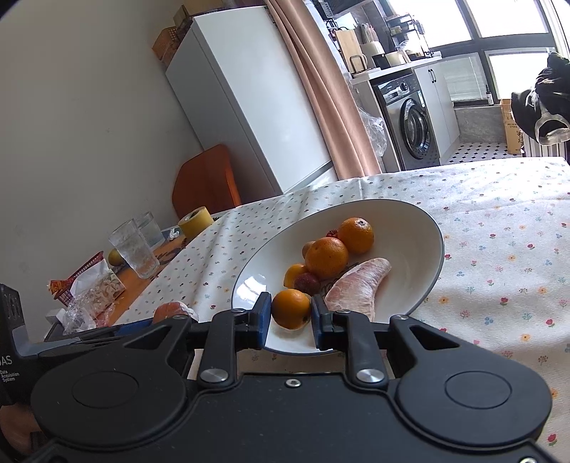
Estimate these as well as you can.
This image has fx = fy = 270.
**Which has the lower depth value, point (440,40) or the small round fruit located at (290,308)?**
I'd say the small round fruit located at (290,308).

**Need depth of point (361,354) from the camera. Roughly is fine.**
That's 7 cm.

**Give me the range from the camera to point (241,326). Roughly is fine.**
Point (241,326) sits about 10 cm away.

**Range to point (281,251)? Roughly is fine.**
Depth: 31 cm.

